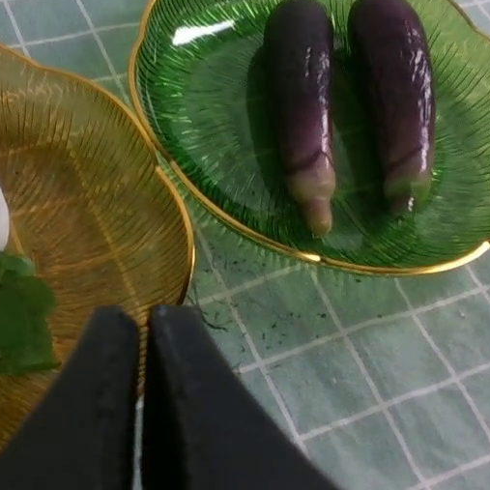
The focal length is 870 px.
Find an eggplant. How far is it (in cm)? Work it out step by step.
Position in the image: (388, 37)
Edge pixels: (370, 106), (434, 91)
Size in the image = sqrt((434 - 370)^2 + (106 - 91)^2) = 66 px
Real size ≈ 3.8 cm
Depth = focal length * real size / size in the image = 870 * 3.8 / 66 = 50.1 cm
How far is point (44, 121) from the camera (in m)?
0.49
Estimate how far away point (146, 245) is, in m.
0.46
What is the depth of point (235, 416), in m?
0.09
